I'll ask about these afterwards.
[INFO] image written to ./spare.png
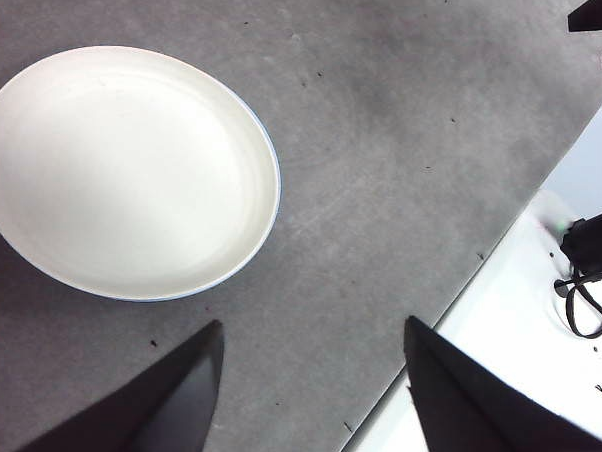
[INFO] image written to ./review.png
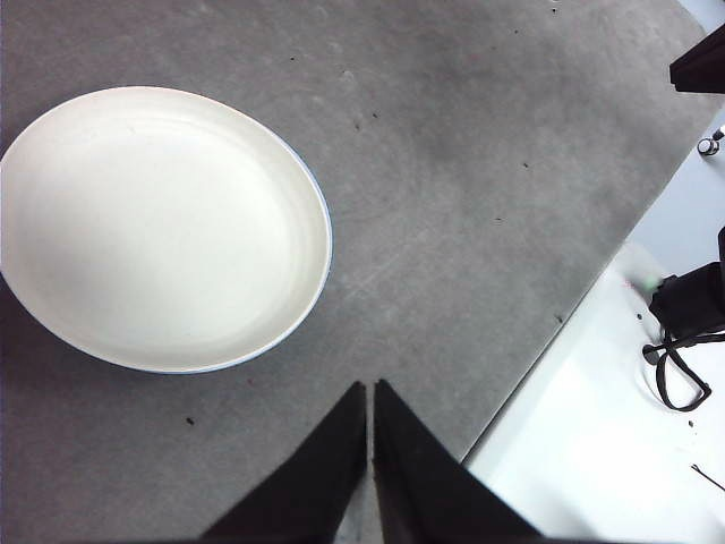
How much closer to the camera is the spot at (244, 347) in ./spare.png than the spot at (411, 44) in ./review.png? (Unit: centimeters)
17.9 cm
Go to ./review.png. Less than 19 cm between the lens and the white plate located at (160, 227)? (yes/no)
no
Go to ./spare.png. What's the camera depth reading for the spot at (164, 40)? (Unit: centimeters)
41.1 cm
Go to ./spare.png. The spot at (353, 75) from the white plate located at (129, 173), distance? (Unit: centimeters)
26.0 cm
